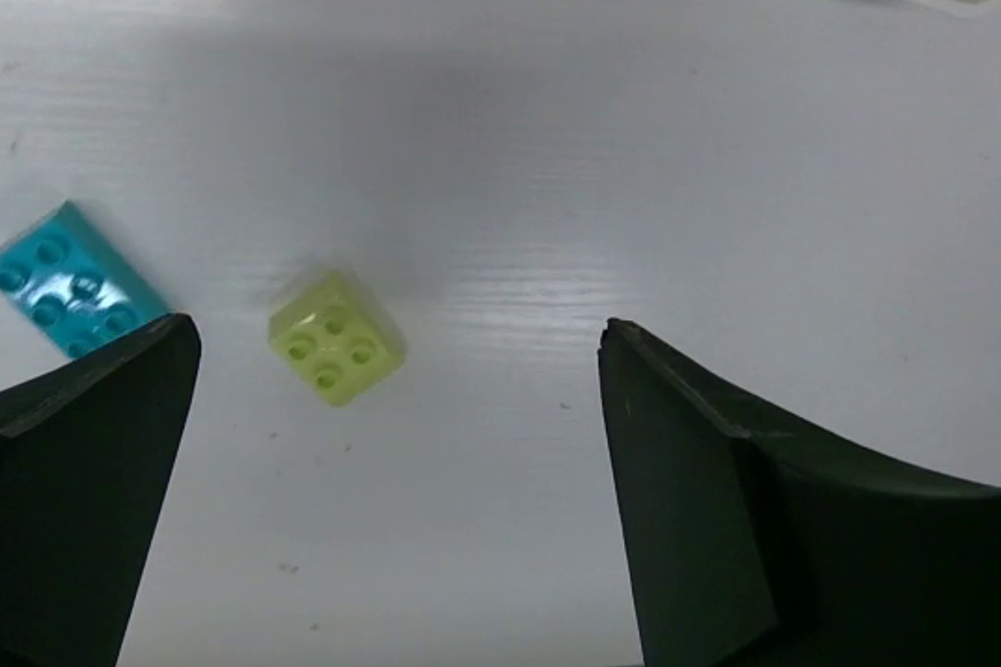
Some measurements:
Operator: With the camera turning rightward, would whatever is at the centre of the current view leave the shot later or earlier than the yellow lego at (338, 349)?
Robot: later
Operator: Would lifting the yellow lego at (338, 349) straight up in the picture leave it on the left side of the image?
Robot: yes
